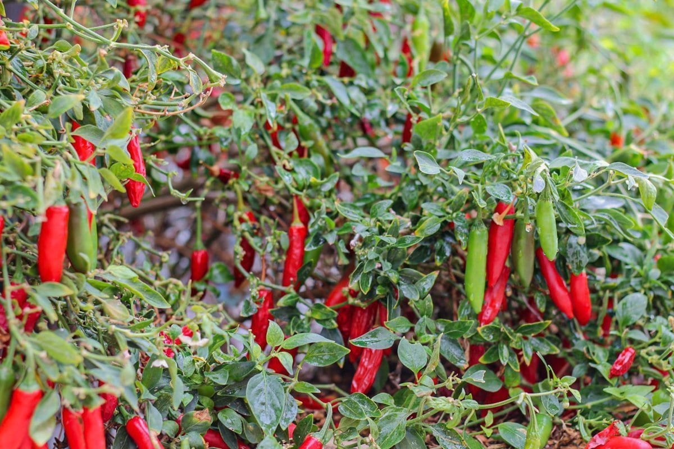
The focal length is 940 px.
The width across the green leaf located at column 266, row 400 works out to 3 cm.
The width across the green chili pepper located at column 476, row 265 works out to 2 cm.
The width across the red chili pepper located at column 499, row 243 works out to 2 cm.
Tip to tip, the red chili pepper located at column 499, row 243 measures about 8 cm.
